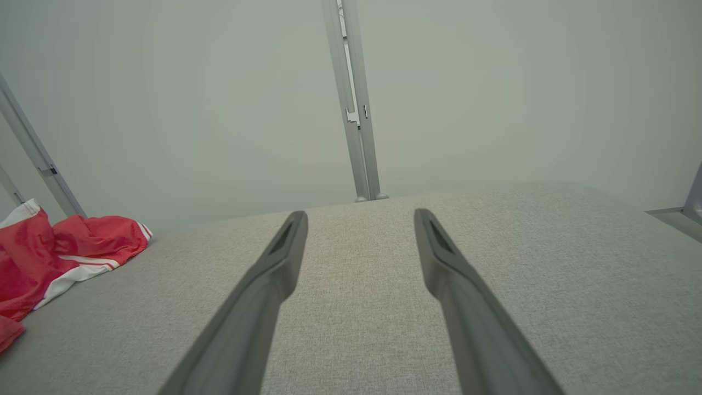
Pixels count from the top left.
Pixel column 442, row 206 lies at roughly 44.7 cm from the camera.
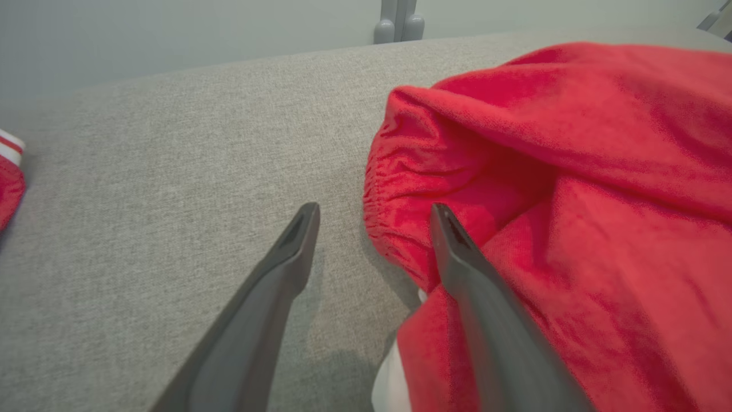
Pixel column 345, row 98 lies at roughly 20.3 cm from the camera.
